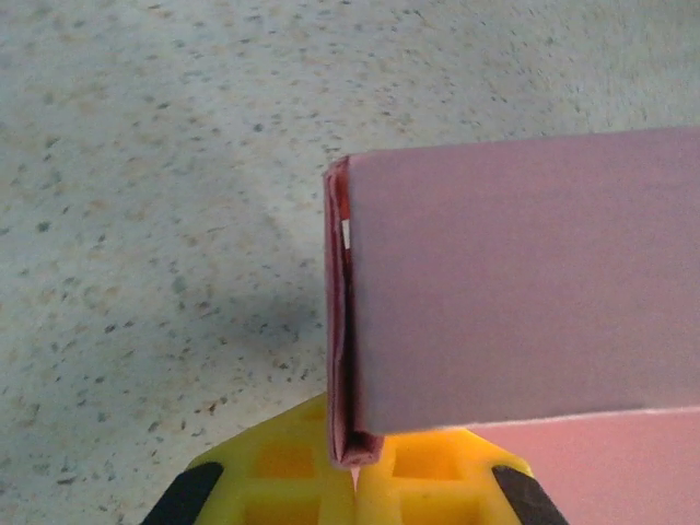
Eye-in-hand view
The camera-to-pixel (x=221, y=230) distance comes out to 5.6 inches.
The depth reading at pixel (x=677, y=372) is 2.4 inches.
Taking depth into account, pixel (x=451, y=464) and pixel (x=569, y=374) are 0.9 inches apart.
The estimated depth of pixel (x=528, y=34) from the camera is 9.7 inches.
